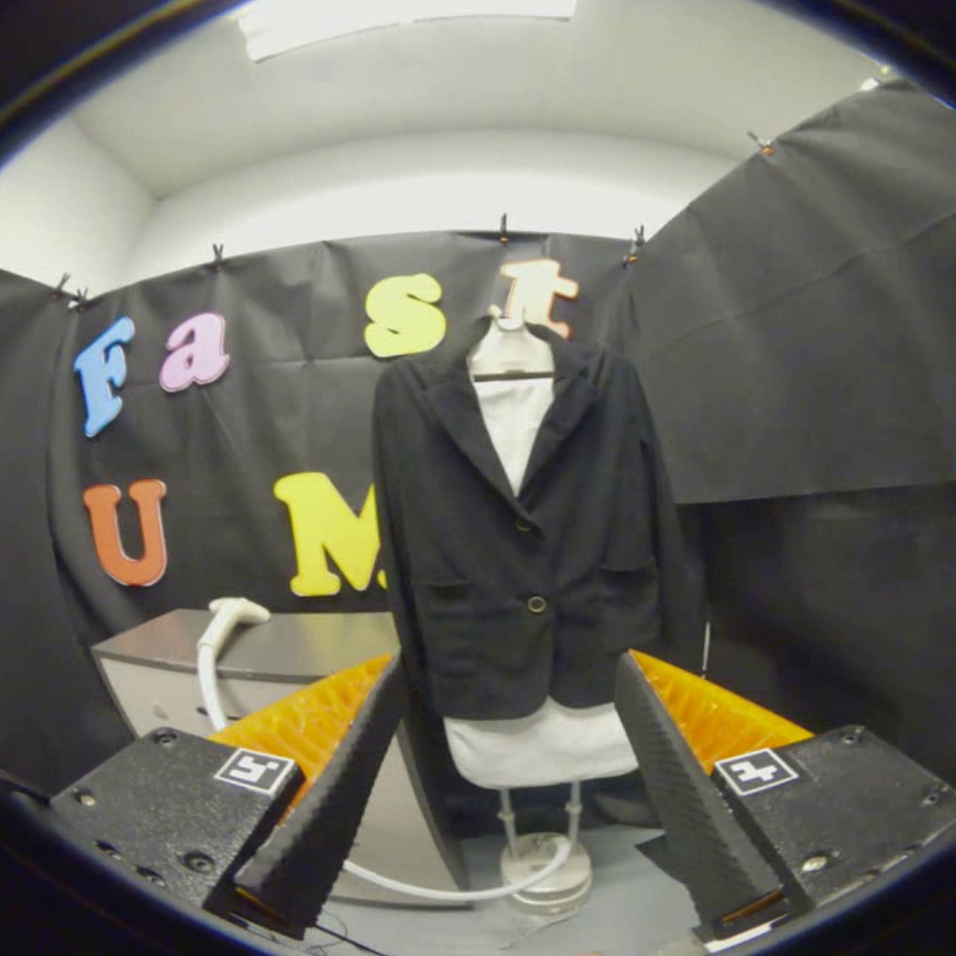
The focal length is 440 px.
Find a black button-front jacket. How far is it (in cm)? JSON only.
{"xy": [545, 576], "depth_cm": 56.4}
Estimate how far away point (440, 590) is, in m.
0.548
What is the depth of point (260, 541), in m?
0.819
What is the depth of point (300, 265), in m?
0.835
